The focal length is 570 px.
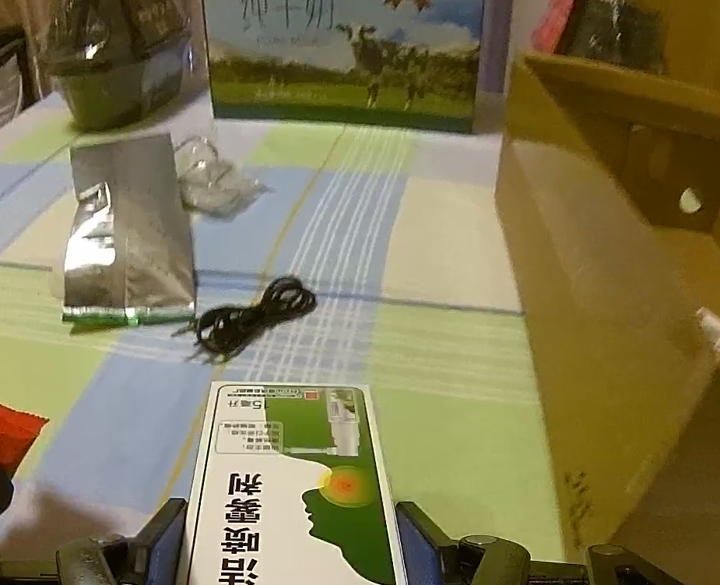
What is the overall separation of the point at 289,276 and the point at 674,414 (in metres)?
0.229

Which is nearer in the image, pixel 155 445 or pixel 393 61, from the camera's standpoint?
pixel 155 445

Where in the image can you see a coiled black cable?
[254, 318]

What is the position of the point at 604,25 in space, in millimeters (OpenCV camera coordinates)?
(221, -241, 452)

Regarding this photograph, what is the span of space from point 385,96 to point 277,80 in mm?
106

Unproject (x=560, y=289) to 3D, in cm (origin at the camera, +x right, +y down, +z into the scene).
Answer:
(9.3, -0.3, 26.2)

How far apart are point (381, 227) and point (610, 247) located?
0.698 ft

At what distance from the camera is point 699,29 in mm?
612

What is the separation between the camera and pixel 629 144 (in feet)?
1.323

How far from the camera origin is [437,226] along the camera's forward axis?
0.404 m

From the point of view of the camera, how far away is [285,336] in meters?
0.300

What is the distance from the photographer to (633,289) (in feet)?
0.593

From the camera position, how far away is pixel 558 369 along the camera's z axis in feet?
0.820

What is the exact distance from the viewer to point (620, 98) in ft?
1.261

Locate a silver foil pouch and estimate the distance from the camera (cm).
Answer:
(130, 241), 31.7 cm

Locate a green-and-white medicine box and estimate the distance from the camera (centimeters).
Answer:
(293, 536), 10.6 centimeters

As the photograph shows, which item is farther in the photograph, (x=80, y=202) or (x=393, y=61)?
(x=393, y=61)

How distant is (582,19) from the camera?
1.528 feet

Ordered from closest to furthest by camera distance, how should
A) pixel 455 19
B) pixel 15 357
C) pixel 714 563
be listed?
pixel 714 563 < pixel 15 357 < pixel 455 19

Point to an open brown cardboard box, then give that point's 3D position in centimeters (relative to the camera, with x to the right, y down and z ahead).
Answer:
(642, 318), at (9.0, 0.6, 17.1)

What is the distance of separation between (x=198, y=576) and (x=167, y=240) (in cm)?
26.7
